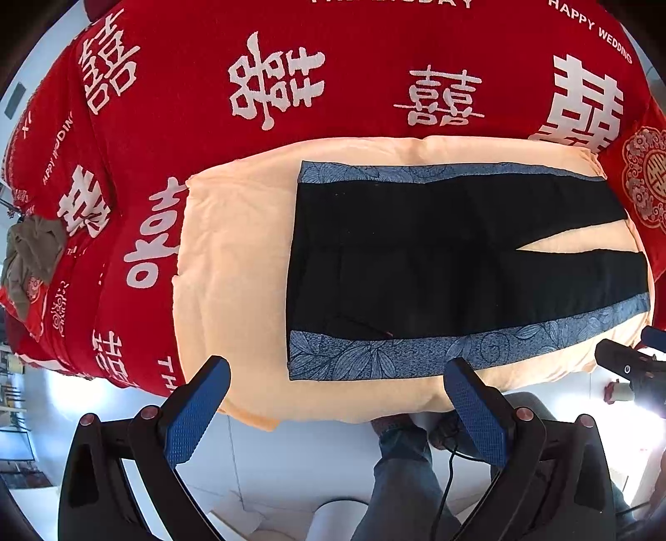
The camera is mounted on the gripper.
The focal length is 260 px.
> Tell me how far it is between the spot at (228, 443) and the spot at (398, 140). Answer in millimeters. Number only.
1158
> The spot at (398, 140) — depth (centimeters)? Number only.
50.2
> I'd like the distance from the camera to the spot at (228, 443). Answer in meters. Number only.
0.816
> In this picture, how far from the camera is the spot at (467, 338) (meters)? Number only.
0.346
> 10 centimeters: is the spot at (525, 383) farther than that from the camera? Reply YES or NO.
YES
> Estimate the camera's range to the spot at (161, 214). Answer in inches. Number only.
21.1
